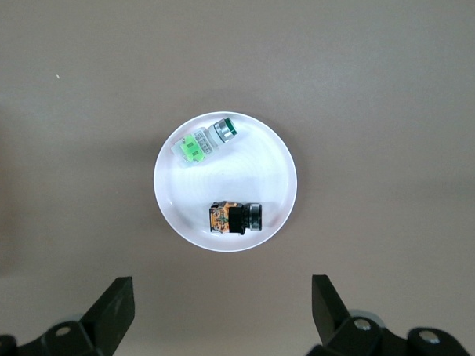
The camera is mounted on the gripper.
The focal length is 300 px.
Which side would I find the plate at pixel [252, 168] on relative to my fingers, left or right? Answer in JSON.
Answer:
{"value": "right"}
